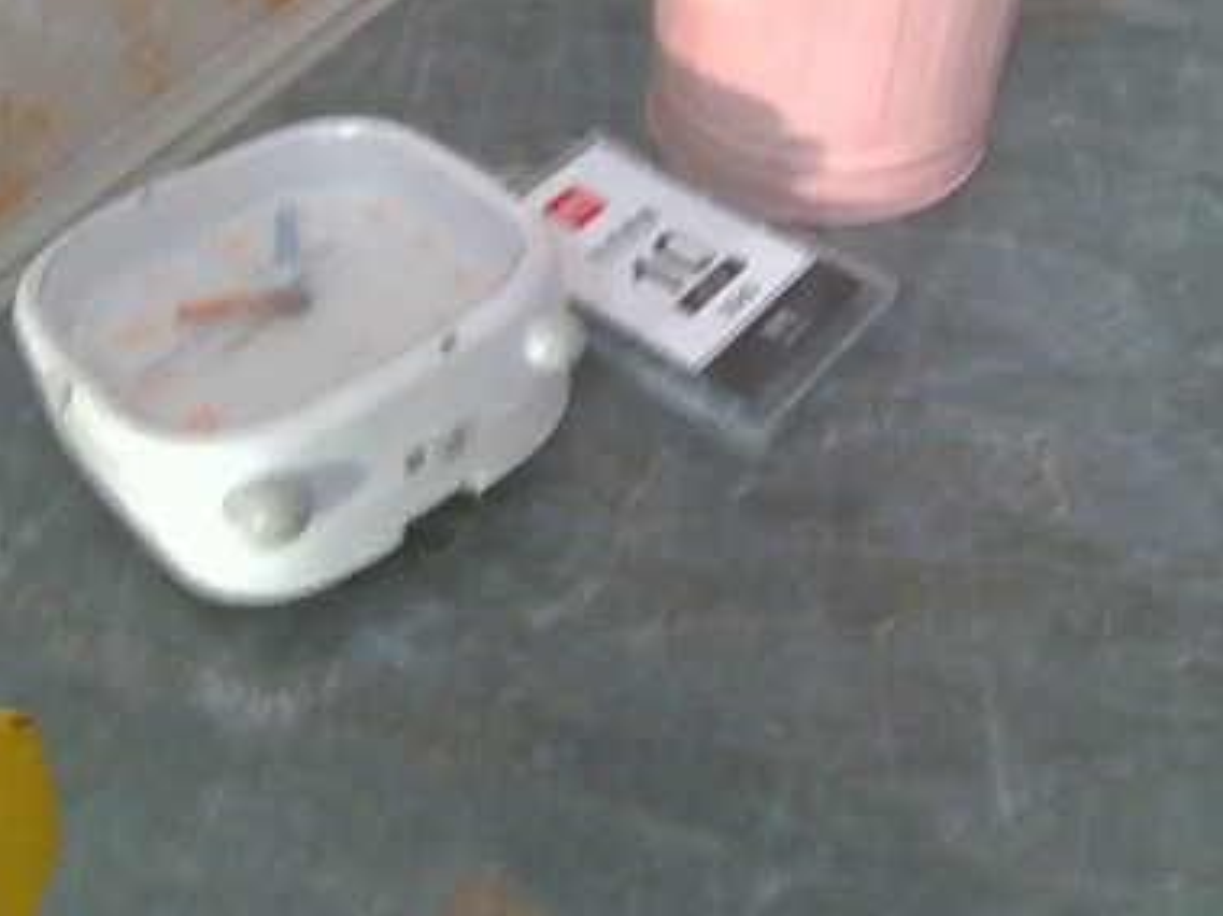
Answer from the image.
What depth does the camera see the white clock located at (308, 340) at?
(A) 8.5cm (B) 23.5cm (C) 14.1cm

(B) 23.5cm

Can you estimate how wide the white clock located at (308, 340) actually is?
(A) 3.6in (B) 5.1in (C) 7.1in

(A) 3.6in

